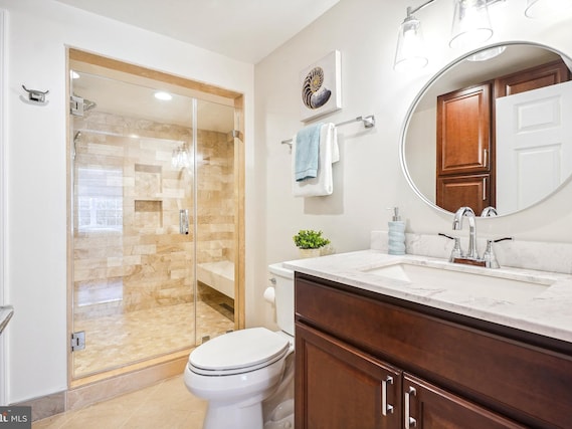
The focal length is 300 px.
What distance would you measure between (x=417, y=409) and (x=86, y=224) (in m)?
2.55

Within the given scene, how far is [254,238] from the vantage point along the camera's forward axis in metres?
2.44

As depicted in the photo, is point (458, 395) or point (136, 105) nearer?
point (458, 395)

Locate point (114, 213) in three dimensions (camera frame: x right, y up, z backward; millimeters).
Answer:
(-1427, 9, -2479)

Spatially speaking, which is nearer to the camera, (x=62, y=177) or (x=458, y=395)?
(x=458, y=395)

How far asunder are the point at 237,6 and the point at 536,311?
197 cm

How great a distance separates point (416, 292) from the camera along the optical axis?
73 centimetres

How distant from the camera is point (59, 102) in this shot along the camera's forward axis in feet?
5.48

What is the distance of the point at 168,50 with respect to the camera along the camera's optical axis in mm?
2045

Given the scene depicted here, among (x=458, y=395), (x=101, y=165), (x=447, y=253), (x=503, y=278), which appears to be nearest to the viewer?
(x=458, y=395)

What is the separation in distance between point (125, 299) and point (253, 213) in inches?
56.0

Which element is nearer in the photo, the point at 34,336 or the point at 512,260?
the point at 512,260

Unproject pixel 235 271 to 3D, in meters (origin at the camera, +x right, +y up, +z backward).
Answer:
(-0.42, -0.47, -2.47)

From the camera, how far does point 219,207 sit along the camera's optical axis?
9.11 ft

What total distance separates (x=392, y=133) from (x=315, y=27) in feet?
3.10

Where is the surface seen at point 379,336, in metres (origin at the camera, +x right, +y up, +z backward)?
(0.25, -0.33, -0.81)

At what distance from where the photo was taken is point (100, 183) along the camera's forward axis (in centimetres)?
237

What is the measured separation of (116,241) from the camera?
2.57 m

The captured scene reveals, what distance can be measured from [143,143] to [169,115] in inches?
13.6

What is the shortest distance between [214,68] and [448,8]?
1595mm

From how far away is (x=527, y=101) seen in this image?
105cm

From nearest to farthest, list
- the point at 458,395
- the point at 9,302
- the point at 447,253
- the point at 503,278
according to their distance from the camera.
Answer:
the point at 458,395
the point at 503,278
the point at 447,253
the point at 9,302

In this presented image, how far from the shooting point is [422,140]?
133 cm
